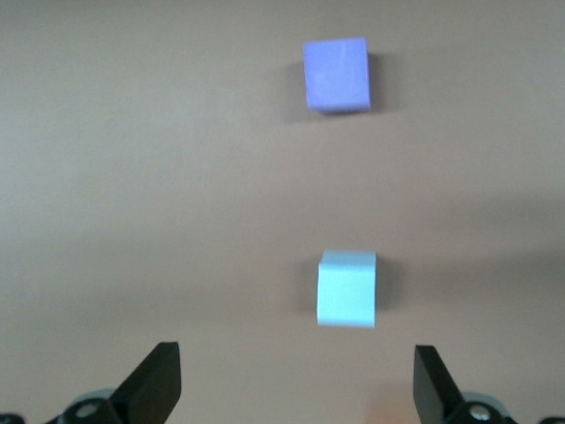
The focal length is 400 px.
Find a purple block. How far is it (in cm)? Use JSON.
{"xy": [336, 76], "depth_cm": 38.3}
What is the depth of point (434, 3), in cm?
41.2
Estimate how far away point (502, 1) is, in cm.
40.4
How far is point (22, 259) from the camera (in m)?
0.519
